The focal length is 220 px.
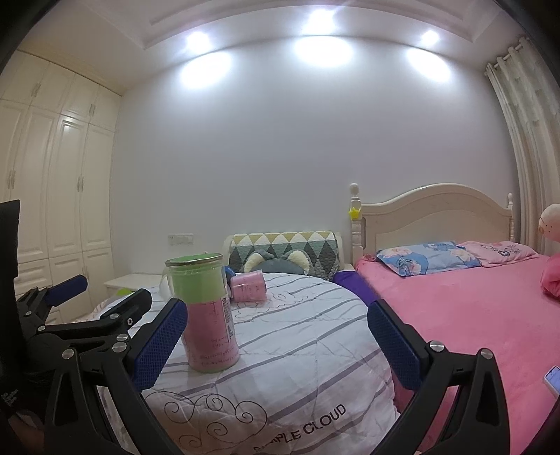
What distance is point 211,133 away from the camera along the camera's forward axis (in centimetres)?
145.9

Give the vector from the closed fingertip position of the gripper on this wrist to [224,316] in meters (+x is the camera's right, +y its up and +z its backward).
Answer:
(-0.056, -0.045, -0.087)

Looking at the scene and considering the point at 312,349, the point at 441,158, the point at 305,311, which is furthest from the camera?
the point at 441,158

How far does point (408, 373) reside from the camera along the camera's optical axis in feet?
0.21

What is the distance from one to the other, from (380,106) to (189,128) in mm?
1495

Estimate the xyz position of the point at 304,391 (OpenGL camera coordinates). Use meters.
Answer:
(0.028, -0.149, -0.172)

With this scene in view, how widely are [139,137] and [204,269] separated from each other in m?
2.10

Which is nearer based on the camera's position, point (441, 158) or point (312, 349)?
point (312, 349)

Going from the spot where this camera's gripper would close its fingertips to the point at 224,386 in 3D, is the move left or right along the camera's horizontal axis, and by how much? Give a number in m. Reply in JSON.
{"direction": "left", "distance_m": 0.052}

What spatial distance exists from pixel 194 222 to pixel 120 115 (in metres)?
1.67

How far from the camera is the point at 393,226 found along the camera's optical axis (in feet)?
4.21

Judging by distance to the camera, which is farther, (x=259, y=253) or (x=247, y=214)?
(x=247, y=214)

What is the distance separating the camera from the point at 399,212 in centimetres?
126.2

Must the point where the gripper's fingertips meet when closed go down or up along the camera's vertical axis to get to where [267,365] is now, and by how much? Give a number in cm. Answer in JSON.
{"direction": "down", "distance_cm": 10.4}

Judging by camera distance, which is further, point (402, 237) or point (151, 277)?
point (151, 277)

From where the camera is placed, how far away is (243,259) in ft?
4.17

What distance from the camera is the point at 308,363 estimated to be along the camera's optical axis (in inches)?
8.41

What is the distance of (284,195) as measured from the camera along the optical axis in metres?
1.42

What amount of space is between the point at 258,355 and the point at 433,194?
1.56m

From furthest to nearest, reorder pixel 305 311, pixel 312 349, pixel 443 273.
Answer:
pixel 443 273 → pixel 305 311 → pixel 312 349

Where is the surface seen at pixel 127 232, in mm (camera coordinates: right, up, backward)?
(-1395, 67, -1681)

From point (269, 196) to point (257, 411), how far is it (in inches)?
53.48

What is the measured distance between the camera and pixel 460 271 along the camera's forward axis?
0.82 meters

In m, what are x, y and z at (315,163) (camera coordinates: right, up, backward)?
(0.263, 0.506, -1.360)

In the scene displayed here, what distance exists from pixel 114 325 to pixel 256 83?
1807mm

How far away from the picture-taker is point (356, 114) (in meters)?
1.27

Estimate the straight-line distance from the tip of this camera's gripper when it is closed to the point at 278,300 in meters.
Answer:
0.31
